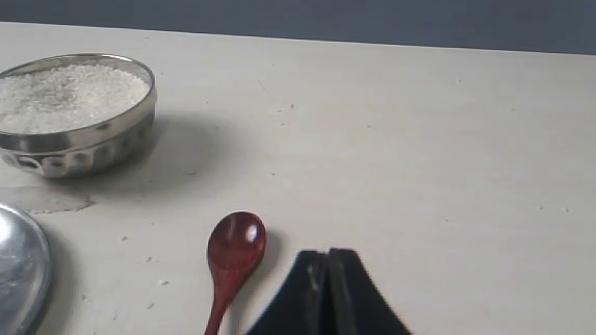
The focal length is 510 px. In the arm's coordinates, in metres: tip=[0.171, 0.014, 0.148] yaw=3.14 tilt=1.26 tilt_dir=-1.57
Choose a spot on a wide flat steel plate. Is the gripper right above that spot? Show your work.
Wide flat steel plate: at (16, 281)
Where the gripper would land: below the picture
Gap right in the picture ≈ -0.195 m
Gap up in the picture ≈ 0.130 m
Picture right, in the arm's axes = (cos(yaw), sin(yaw)) = (cos(3.14), sin(3.14)) = (-1.000, 0.002)
Picture up, in the arm's axes = (-sin(yaw), cos(yaw)) = (-0.002, -1.000)
Move = gap right × picture right + gap up × picture up = -0.195 × (-1.000, 0.002) + 0.130 × (-0.002, -1.000) = (0.195, -0.130) m
New position = tip + move = (0.171, 0.014) + (0.195, -0.130) = (0.366, -0.116) m
Length of the move = √(0.195² + (-0.130)²) = 0.234 m
Lined up (within 0.02 m)? 0.234 ≥ 0.02, so no
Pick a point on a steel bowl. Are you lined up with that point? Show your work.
Steel bowl: at (75, 117)
Where the gripper would land: below the picture
Gap right in the picture ≈ -0.198 m
Gap up in the picture ≈ 0.261 m
Picture right, in the arm's axes = (cos(yaw), sin(yaw)) = (cos(3.14), sin(3.14)) = (-1.000, 0.002)
Picture up, in the arm's axes = (-sin(yaw), cos(yaw)) = (-0.002, -1.000)
Move = gap right × picture right + gap up × picture up = -0.198 × (-1.000, 0.002) + 0.261 × (-0.002, -1.000) = (0.197, -0.261) m
New position = tip + move = (0.171, 0.014) + (0.197, -0.261) = (0.368, -0.247) m
Length of the move = √(0.197² + (-0.261)²) = 0.327 m
Lined up (within 0.02 m)? 0.327 ≥ 0.02, so no
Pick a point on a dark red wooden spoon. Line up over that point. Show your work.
Dark red wooden spoon: at (228, 275)
Where the gripper would land: below the picture
Gap right in the picture ≈ -0.063 m
Gap up in the picture ≈ 0.133 m
Picture right, in the arm's axes = (cos(yaw), sin(yaw)) = (cos(3.14), sin(3.14)) = (-1.000, 0.002)
Picture up, in the arm's axes = (-sin(yaw), cos(yaw)) = (-0.002, -1.000)
Move = gap right × picture right + gap up × picture up = -0.063 × (-1.000, 0.002) + 0.133 × (-0.002, -1.000) = (0.063, -0.133) m
New position = tip + move = (0.171, 0.014) + (0.063, -0.133) = (0.234, -0.119) m
Length of the move = √(0.063² + (-0.133)²) = 0.147 m
Lined up before moving (within 0.02 m)? 0.147 ≥ 0.02, so no
